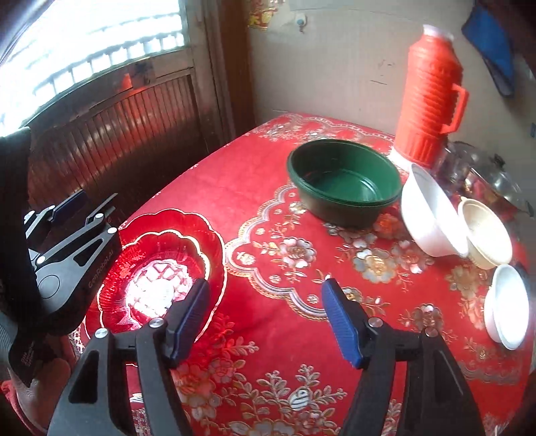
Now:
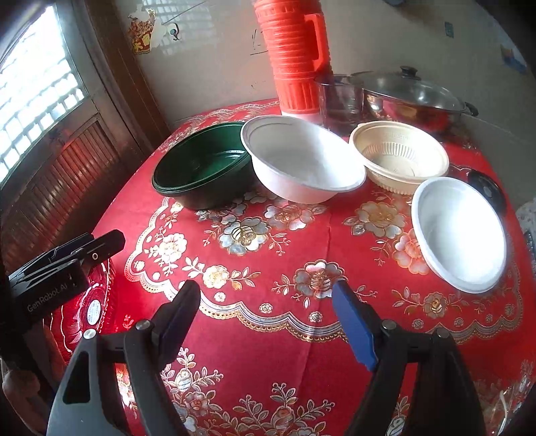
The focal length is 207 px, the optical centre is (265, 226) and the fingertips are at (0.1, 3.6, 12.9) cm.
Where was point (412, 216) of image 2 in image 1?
[488, 288]
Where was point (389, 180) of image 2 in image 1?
[478, 255]
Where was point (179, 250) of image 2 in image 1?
[306, 257]
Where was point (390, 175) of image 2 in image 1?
[482, 251]
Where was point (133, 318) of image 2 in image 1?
[231, 320]
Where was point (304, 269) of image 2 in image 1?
[419, 308]
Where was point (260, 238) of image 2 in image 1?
[390, 272]
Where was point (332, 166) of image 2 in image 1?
[447, 229]
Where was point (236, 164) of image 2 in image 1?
[391, 201]
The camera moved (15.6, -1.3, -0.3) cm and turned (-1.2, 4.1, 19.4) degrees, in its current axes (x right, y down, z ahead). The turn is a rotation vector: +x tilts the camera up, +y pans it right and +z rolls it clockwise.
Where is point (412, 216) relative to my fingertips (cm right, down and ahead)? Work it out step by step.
Same point in image 1: (488, 288)
Lens distortion: too large to triangulate
Estimated depth ≈ 15.3 cm
Right of the camera ≈ 13.3 cm
Down from the camera ≈ -1.0 cm
From the fingertips = (right, down, depth) - fingertips = (13.3, -1.0, 15.3) - (0.1, 3.6, 12.9) = (13.2, -4.6, 2.4) cm
Between the fingers? no
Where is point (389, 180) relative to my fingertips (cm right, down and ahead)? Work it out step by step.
Same point in image 1: (478, 255)
Lens distortion: too large to triangulate
Estimated depth ≈ 20.2 cm
Right of the camera ≈ 14.1 cm
Down from the camera ≈ -5.3 cm
From the fingertips = (right, down, depth) - fingertips = (14.1, -5.3, 20.2) - (0.1, 3.6, 12.9) = (14.0, -8.9, 7.3) cm
Between the fingers? no
